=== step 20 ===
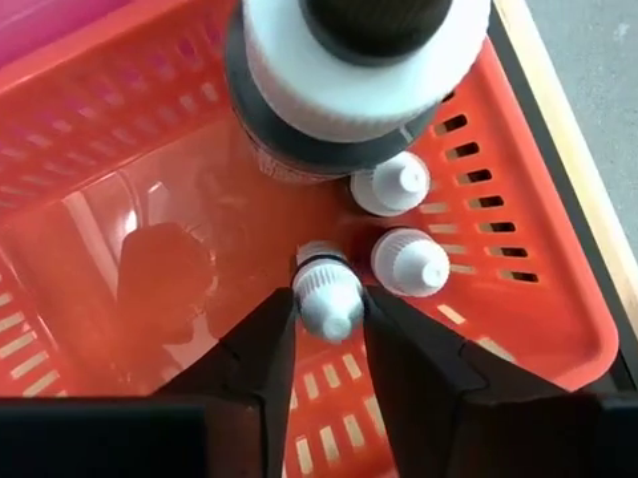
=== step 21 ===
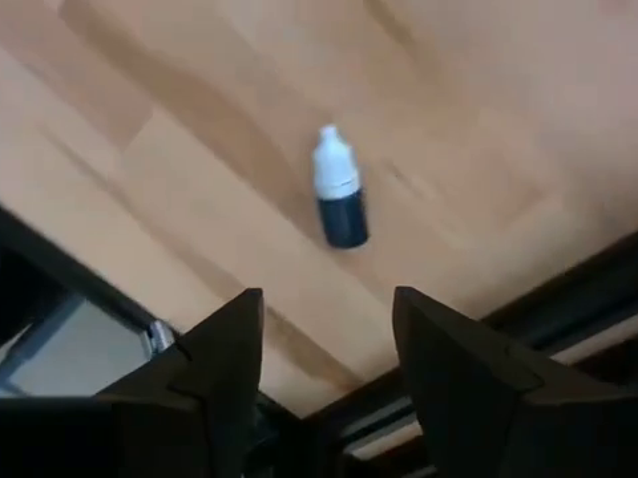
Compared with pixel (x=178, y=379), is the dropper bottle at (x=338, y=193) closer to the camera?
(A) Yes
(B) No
B
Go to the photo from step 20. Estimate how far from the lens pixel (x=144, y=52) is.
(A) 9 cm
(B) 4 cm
A
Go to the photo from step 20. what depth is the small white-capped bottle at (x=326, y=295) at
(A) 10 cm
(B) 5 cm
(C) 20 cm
A
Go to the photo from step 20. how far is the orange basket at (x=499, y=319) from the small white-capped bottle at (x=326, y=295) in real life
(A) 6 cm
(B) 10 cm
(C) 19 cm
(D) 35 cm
A
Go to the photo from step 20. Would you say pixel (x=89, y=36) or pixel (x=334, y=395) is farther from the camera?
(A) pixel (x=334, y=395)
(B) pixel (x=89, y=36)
A
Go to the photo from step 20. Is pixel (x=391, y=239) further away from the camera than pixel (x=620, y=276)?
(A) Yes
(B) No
B
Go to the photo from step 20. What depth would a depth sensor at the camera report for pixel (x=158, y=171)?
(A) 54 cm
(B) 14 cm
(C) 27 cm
B
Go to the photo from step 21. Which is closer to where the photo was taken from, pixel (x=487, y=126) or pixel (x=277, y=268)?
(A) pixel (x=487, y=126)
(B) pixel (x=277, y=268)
A
